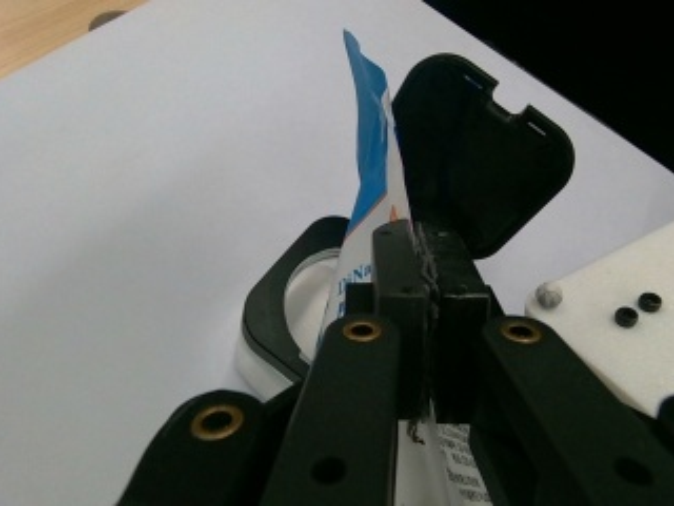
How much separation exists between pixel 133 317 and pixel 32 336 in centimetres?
4.6

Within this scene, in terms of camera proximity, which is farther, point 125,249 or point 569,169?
point 125,249

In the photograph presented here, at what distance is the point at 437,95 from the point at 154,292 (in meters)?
0.185

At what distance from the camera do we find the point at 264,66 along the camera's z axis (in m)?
0.363

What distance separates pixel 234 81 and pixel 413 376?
12.54 inches

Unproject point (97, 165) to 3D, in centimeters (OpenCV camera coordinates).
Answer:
(-14.7, -5.4, 28.9)

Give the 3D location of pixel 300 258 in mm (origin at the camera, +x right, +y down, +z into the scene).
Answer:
(-16, 2, 200)

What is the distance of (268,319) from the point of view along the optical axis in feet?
0.604

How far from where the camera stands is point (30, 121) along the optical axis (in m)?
0.292

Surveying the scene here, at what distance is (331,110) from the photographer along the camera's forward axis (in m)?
0.359

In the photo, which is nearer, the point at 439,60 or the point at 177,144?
the point at 439,60

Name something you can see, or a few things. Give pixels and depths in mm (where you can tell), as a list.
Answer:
- pouch [367, 180]
- open black flip cap [479, 148]: 177 mm

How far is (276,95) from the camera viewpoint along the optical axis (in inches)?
13.87

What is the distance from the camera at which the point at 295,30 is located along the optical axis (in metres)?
0.393

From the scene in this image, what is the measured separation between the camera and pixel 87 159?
0.949 feet

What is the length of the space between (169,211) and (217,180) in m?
0.038

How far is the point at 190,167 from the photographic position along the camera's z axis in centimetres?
30.4
